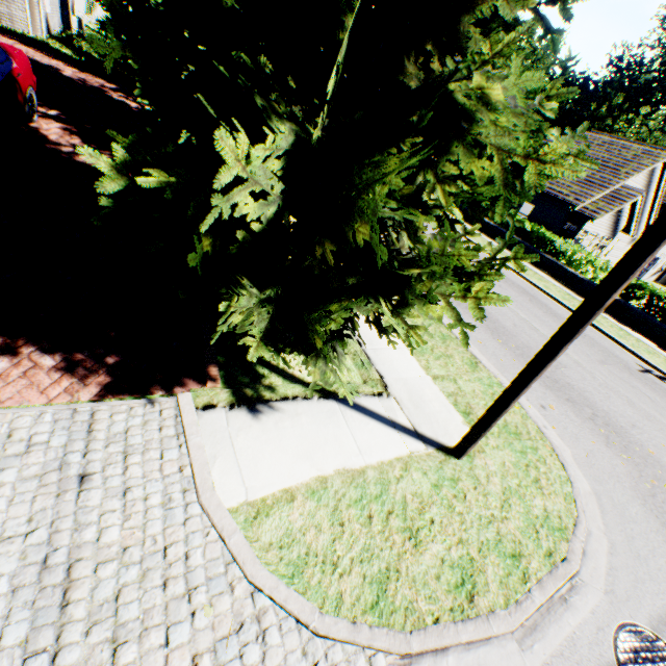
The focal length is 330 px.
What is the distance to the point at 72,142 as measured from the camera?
7688 mm

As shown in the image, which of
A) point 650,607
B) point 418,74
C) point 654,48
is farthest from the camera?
point 654,48

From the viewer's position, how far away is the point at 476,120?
3104 mm

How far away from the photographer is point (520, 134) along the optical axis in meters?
2.84

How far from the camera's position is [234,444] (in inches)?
163

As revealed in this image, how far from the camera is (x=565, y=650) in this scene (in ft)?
11.9

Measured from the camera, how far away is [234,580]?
3.11 metres

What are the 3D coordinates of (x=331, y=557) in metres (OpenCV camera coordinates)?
(-0.02, 2.35, 3.49)

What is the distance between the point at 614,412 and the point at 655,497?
2615 millimetres

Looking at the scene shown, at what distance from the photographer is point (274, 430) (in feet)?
14.8

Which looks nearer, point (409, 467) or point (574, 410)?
point (409, 467)

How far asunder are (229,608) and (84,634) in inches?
42.1

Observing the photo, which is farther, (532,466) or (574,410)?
(574,410)

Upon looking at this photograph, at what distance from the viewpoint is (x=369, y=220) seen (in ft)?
8.09

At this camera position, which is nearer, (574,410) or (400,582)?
(400,582)

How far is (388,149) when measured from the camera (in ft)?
8.93

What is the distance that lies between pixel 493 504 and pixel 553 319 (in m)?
10.3

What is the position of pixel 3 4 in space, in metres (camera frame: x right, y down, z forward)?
(-14.34, -14.30, 14.50)

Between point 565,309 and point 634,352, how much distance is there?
2.84 m

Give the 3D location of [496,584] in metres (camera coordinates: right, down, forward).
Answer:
(1.89, 2.90, 3.84)

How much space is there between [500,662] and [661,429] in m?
8.36

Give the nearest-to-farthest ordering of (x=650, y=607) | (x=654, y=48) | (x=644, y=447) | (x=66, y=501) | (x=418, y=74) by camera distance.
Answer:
(x=66, y=501), (x=418, y=74), (x=650, y=607), (x=644, y=447), (x=654, y=48)

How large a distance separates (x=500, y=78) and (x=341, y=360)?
3.30 metres
